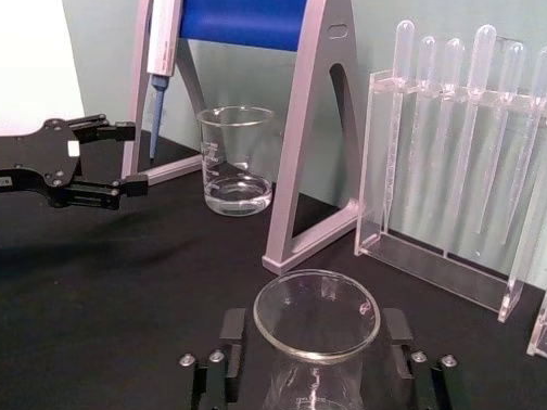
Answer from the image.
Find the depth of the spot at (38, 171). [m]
0.340 m.
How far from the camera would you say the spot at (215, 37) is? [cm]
Its depth is about 45.1 cm.
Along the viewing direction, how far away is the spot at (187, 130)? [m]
It's roughly 0.745 m from the lens.
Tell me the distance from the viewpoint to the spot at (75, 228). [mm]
Depth: 501 mm.
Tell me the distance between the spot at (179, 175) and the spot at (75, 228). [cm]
17.8 cm or so.
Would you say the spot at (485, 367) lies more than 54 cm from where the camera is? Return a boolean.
false
